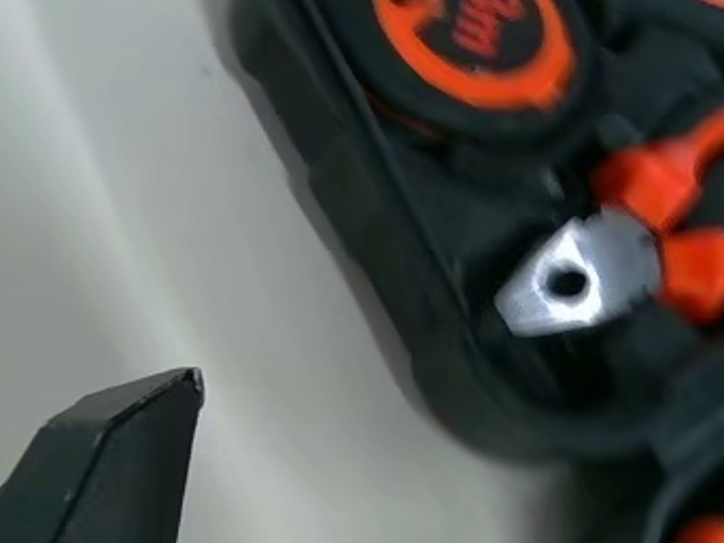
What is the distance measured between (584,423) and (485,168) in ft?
0.18

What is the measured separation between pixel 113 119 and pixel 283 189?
36 mm

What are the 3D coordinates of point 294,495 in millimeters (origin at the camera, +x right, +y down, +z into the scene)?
(-12, 41, 152)

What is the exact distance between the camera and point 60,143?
0.16 metres

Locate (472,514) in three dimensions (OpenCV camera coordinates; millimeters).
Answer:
(22, 49, 164)

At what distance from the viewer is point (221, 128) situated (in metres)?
0.18

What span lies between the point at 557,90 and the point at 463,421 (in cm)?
7.7

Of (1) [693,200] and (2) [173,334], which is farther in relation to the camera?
(1) [693,200]

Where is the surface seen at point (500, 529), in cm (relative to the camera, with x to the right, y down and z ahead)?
(2.8, 5.2, 16.6)

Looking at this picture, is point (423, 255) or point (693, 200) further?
point (693, 200)

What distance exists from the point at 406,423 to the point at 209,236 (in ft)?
0.18

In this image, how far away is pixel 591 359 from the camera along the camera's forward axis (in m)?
0.17

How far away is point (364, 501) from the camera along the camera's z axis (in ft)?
0.51

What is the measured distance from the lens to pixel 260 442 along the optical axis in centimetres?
15.3

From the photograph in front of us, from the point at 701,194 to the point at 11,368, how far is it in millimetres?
161

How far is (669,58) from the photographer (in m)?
0.22

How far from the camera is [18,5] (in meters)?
0.17

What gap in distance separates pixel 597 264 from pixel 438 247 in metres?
0.04

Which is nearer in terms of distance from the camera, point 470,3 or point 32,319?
point 32,319

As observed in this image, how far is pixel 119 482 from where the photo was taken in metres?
0.08

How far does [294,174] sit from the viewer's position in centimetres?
18.2
